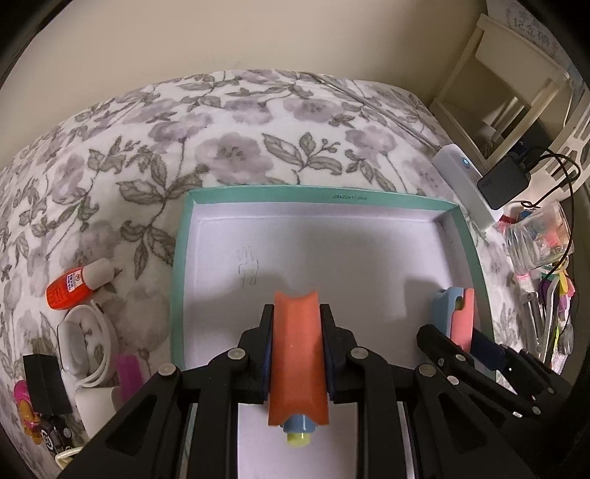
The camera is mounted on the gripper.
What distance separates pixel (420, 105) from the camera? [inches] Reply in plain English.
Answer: Pixel (420, 105) appears at a camera distance of 12.1 inches.
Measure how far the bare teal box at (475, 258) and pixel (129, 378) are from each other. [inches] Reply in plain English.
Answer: In the real scene, the bare teal box at (475, 258) and pixel (129, 378) are separated by 10.9 inches, point to point.
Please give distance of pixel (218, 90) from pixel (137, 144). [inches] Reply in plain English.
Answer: A straight line from pixel (218, 90) to pixel (137, 144) would be 5.1 inches long.
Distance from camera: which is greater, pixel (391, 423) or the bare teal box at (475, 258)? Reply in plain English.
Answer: Given pixel (391, 423) and the bare teal box at (475, 258), the farther one from the lens is the bare teal box at (475, 258).
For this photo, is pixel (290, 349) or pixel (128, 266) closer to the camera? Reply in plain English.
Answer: Of pixel (290, 349) and pixel (128, 266), the camera is closer to pixel (290, 349).
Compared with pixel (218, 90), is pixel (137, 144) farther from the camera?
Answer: No
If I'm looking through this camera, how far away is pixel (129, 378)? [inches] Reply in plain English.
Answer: From the viewpoint of this photo, pixel (129, 378) is 3.8 inches away.
